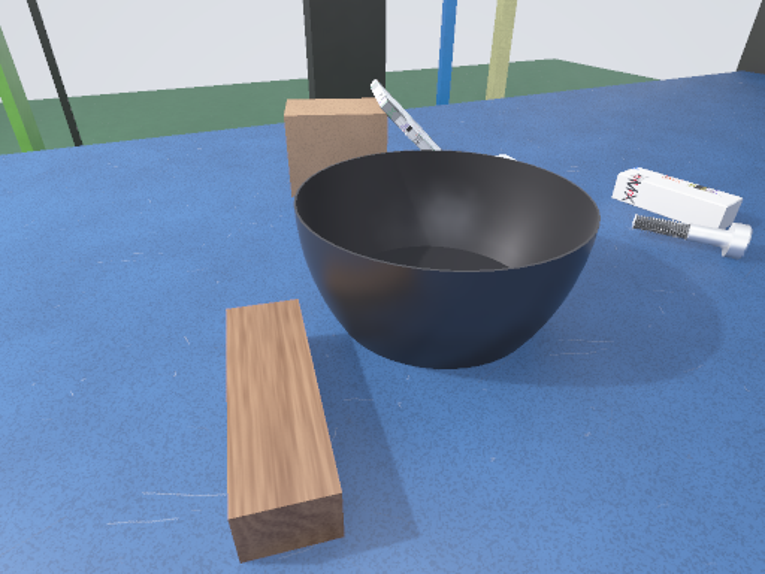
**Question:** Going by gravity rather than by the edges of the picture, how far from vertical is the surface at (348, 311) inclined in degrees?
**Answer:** 17

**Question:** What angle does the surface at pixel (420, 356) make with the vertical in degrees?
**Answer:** 25

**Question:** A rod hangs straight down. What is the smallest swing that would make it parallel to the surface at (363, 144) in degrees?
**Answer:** 0

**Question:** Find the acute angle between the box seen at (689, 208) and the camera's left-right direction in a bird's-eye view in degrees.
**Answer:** 53

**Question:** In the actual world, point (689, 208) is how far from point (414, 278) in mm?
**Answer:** 285

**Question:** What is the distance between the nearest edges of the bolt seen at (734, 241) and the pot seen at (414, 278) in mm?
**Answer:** 99

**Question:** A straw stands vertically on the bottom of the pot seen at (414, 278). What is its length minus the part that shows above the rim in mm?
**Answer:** 59

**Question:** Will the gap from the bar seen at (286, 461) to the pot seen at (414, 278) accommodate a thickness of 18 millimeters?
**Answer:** No

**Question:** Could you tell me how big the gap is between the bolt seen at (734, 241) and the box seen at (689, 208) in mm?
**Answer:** 21

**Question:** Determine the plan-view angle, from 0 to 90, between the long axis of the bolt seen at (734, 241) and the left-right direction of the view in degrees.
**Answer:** 27

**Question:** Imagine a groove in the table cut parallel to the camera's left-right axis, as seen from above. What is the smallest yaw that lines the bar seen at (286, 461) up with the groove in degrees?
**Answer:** 75

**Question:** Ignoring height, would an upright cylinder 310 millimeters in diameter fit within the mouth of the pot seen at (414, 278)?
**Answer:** No

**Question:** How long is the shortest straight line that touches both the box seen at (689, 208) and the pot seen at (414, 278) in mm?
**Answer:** 153

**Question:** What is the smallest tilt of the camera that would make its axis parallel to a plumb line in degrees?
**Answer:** 57

